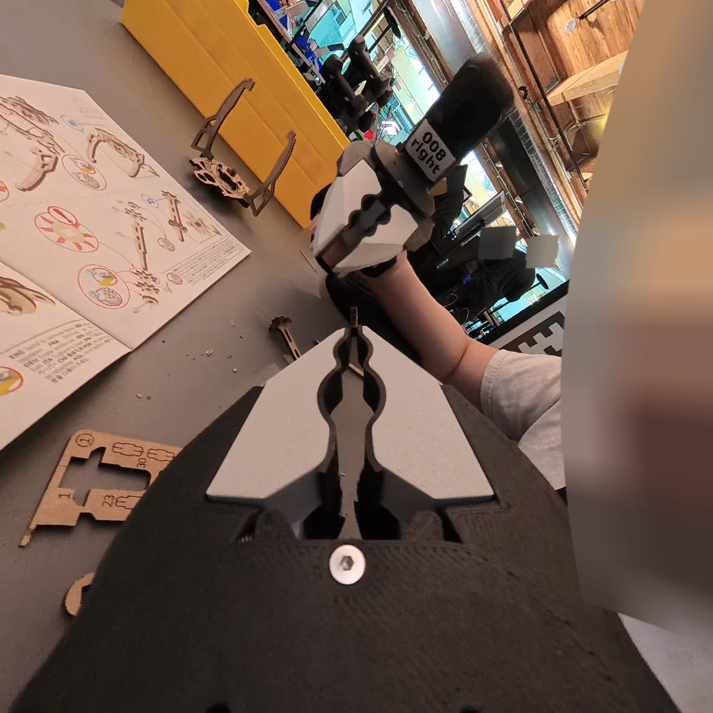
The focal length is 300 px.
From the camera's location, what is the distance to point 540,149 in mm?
4972

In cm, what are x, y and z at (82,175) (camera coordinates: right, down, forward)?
(-15.1, -10.0, 16.5)

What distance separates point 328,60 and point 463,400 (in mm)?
1135

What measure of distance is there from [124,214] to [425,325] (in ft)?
1.090

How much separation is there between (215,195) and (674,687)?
1.559 ft

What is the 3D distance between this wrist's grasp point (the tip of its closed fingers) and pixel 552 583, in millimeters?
120

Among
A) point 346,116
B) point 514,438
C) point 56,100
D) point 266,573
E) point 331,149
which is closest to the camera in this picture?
point 266,573

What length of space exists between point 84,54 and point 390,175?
9.95 inches

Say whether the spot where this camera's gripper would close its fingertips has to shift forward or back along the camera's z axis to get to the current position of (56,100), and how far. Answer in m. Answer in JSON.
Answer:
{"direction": "forward", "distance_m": 0.028}

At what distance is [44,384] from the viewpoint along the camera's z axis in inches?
3.62

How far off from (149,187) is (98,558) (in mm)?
218

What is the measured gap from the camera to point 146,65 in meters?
0.301

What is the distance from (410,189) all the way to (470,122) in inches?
2.29

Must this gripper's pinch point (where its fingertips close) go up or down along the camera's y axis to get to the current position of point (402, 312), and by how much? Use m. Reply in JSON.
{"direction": "up", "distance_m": 0.045}

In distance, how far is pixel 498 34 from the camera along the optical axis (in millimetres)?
4338

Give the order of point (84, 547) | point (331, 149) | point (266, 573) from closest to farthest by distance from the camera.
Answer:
1. point (266, 573)
2. point (84, 547)
3. point (331, 149)

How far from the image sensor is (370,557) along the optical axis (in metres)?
0.051

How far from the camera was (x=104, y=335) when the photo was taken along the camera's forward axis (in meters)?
0.123

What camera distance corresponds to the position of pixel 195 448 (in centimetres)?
7.5

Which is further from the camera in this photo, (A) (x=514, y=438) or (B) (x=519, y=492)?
(A) (x=514, y=438)

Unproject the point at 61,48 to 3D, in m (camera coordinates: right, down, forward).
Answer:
(-0.209, -0.218, 0.212)

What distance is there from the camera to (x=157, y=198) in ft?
0.671

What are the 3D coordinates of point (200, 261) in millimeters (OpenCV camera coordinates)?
(-105, -64, 203)

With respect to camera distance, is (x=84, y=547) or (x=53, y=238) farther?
(x=53, y=238)

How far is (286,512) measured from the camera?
6.8 centimetres

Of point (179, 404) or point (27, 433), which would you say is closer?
point (27, 433)

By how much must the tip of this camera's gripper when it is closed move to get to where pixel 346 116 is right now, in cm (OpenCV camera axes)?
(-2.9, -70.9, 75.0)
